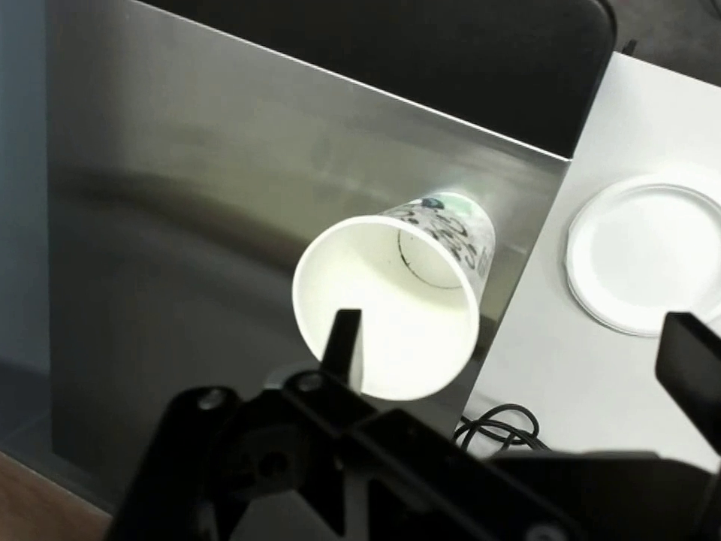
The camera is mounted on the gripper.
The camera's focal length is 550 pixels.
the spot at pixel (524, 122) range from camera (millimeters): 295
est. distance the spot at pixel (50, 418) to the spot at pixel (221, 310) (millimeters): 285
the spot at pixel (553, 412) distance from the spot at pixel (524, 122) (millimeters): 660
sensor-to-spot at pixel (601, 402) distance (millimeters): 804
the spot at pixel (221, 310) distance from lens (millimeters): 436
